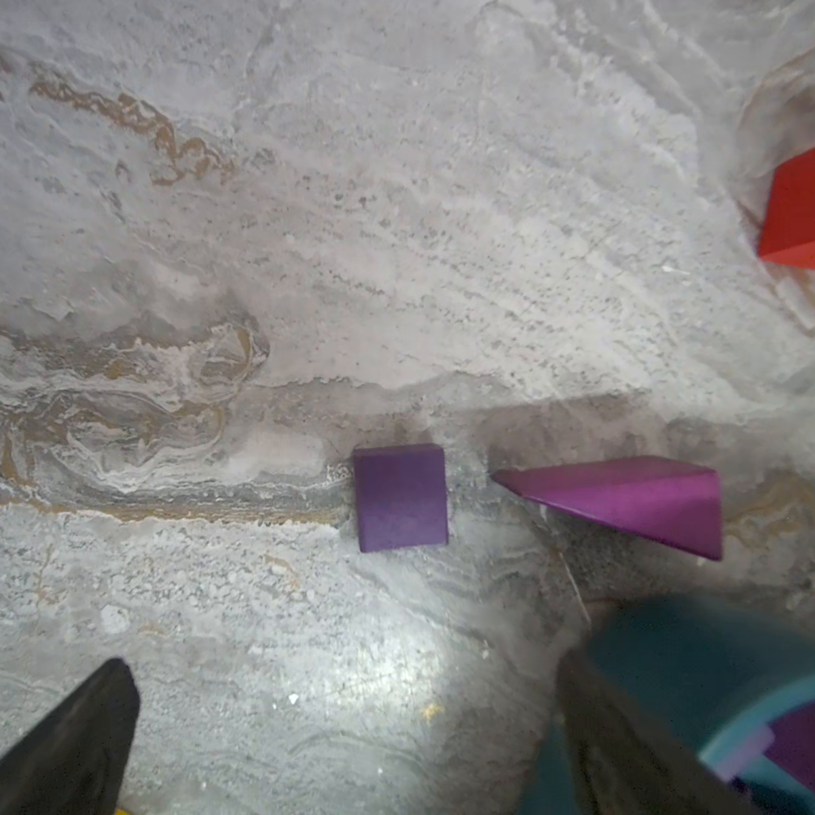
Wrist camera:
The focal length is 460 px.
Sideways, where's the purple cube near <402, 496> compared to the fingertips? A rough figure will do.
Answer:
18 millimetres right
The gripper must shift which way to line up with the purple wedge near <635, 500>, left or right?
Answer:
Right
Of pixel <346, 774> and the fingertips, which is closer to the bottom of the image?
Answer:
Pixel <346, 774>
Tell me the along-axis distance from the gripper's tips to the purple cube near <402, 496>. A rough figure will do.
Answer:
~56 millimetres
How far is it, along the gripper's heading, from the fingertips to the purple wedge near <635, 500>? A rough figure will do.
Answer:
~44 millimetres
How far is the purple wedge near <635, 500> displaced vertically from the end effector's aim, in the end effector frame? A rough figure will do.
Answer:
9 millimetres up
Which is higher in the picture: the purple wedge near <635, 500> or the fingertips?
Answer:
The purple wedge near <635, 500>
